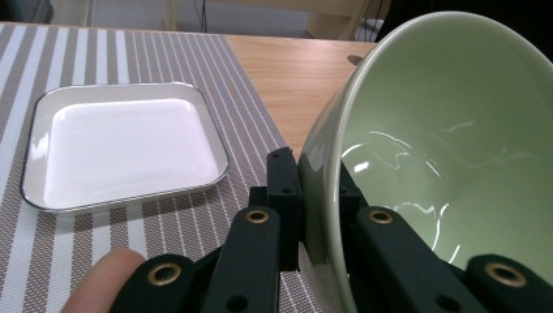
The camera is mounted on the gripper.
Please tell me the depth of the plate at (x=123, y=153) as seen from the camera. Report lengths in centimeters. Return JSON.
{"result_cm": 25.5}
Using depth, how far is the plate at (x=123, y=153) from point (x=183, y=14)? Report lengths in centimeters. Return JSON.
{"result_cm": 158.8}
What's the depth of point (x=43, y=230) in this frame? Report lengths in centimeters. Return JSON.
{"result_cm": 19.5}
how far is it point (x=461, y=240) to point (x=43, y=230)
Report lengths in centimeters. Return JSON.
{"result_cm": 27.0}
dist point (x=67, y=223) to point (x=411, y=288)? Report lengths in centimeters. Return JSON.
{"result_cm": 23.2}
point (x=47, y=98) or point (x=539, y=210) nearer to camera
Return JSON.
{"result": "point (x=539, y=210)"}
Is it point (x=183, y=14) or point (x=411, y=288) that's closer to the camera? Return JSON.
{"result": "point (x=411, y=288)"}
